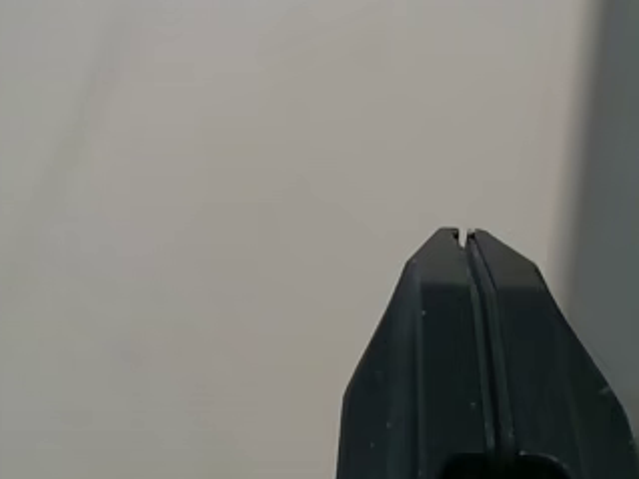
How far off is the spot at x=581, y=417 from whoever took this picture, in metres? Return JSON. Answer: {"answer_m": 0.079}
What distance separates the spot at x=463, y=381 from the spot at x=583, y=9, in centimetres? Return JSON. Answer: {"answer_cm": 14.0}
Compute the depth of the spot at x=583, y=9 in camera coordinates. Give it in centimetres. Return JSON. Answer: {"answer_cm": 19.2}
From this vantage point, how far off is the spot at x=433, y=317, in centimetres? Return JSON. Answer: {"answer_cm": 9.3}
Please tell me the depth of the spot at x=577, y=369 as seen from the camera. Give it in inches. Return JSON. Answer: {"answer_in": 3.4}
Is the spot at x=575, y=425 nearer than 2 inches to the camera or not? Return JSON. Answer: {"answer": false}
